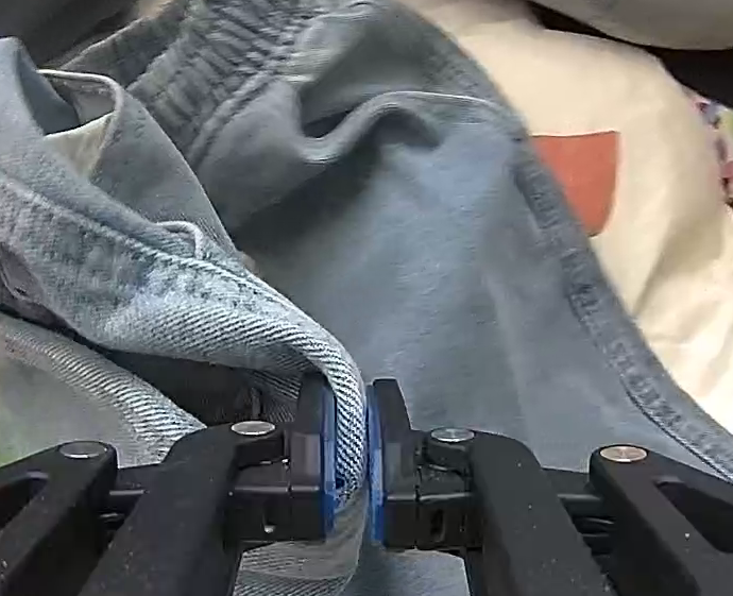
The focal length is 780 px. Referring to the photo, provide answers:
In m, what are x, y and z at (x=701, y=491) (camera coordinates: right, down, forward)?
(0.038, 0.023, 0.083)

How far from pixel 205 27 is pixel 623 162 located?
0.657 ft

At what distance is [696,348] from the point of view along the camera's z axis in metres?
0.35

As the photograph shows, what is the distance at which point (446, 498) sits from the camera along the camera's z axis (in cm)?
9.1

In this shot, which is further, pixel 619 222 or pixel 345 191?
pixel 619 222

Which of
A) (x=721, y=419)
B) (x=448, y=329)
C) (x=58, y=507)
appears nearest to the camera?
(x=58, y=507)

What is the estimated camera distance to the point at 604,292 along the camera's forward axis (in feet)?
1.11

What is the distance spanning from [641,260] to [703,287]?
43 mm

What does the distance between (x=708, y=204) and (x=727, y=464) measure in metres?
0.13

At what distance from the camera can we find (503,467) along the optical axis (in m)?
0.09

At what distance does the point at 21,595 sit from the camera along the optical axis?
67 millimetres

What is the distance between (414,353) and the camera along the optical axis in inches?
10.83

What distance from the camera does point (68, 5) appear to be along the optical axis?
15.74 inches

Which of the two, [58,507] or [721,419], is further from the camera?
[721,419]

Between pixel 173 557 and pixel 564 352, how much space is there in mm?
275

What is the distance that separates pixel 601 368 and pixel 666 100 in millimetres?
135

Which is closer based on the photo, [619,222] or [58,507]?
[58,507]

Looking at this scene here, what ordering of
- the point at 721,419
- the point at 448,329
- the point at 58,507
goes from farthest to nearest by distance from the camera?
the point at 721,419
the point at 448,329
the point at 58,507

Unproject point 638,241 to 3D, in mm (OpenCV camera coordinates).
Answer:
(126, -24, 350)

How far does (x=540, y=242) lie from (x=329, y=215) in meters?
0.09

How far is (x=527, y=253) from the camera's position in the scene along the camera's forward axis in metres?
0.32

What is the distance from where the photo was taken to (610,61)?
358mm

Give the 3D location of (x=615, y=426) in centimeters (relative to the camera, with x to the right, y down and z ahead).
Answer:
(10.5, 5.6, 32.1)
